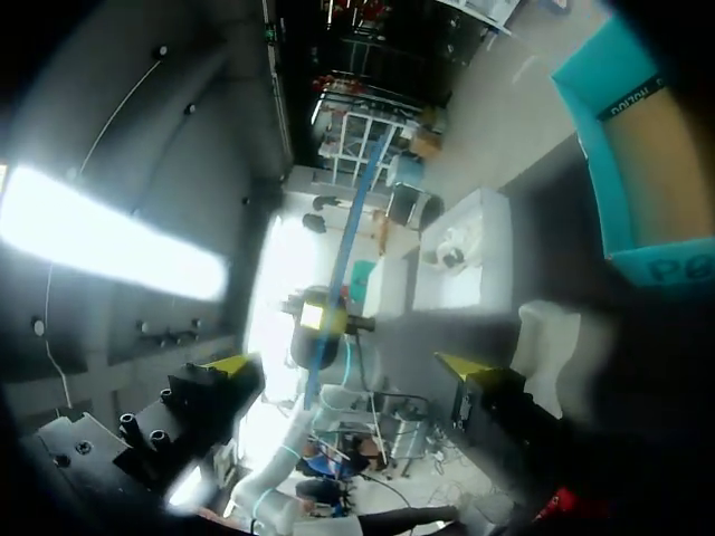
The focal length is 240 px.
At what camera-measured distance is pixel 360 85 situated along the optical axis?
101.10 inches

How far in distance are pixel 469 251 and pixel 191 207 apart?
3.55 metres

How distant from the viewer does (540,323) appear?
0.26 m

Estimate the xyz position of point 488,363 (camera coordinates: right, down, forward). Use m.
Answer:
(0.329, 0.223, 0.458)

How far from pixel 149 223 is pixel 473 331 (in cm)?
315.0

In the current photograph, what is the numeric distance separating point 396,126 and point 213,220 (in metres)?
3.31

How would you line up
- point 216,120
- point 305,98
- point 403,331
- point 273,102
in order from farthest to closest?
point 305,98
point 273,102
point 216,120
point 403,331

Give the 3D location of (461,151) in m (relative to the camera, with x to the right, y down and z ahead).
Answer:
(1.247, -1.317, 2.184)

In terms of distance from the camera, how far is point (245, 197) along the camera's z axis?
4.40 metres

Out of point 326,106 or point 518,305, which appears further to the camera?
point 326,106

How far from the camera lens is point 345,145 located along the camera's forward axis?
385.4cm

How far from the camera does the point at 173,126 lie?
1.83m

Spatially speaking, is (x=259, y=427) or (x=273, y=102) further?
(x=259, y=427)

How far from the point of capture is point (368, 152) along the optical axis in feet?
13.12

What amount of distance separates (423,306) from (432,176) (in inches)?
111.20

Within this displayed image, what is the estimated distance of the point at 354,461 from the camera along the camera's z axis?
1.95 meters

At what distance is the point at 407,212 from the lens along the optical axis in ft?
5.70

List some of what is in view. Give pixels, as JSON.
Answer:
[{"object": "insole", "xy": [546, 348]}, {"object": "shoebox", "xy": [637, 168]}]
